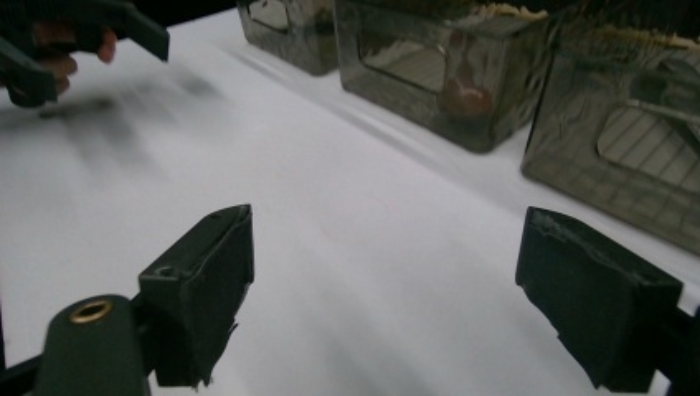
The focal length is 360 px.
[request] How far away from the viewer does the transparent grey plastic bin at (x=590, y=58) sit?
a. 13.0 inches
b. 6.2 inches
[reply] b
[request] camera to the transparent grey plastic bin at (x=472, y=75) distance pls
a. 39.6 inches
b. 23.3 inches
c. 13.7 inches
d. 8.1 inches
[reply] d
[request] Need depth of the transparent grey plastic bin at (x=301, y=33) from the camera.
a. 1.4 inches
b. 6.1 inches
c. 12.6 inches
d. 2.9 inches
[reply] c
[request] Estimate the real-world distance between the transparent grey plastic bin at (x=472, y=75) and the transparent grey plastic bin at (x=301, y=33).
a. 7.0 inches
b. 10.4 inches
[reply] a
